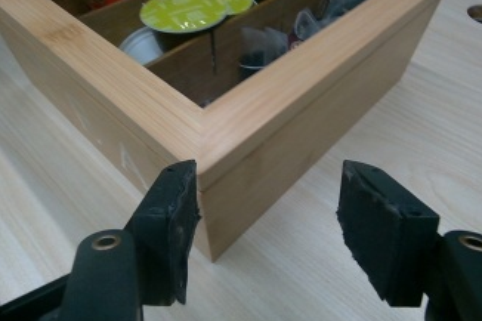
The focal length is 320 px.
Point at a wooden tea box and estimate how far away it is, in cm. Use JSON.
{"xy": [172, 111], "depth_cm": 13.2}
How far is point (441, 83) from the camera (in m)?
0.281
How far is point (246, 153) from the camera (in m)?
0.132
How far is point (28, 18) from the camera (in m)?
0.175
